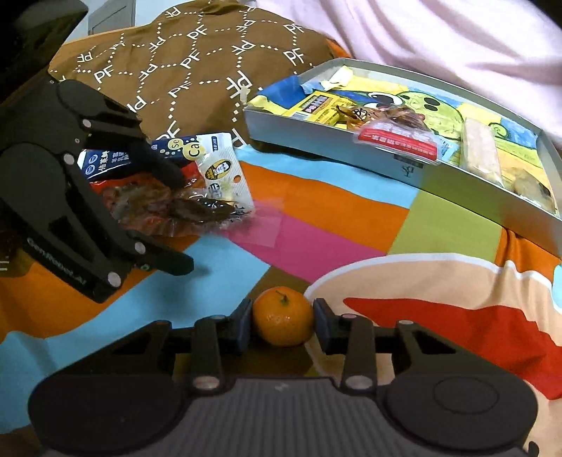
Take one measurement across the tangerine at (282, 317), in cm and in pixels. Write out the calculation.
Actual size ≈ 3.3 cm
Edges: (280, 285), (285, 347)
Apparent size = √((285 − 280)² + (347 − 285)²) = 62 px
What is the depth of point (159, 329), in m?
0.082
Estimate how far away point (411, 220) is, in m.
0.173
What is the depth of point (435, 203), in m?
0.176
